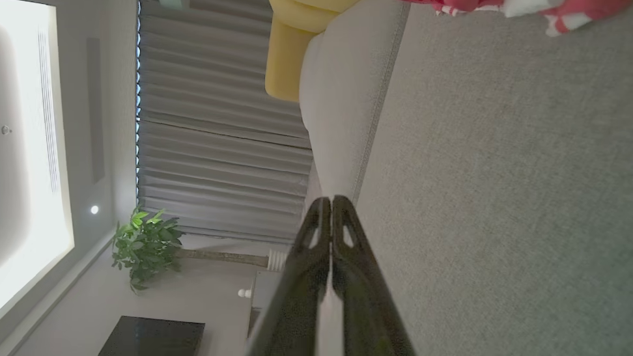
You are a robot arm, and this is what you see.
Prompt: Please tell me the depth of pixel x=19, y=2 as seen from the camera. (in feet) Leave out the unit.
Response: 7.1

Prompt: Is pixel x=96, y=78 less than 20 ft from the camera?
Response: Yes.

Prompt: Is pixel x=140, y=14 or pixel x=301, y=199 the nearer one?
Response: pixel x=140, y=14

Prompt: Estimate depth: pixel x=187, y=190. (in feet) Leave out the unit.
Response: 12.8

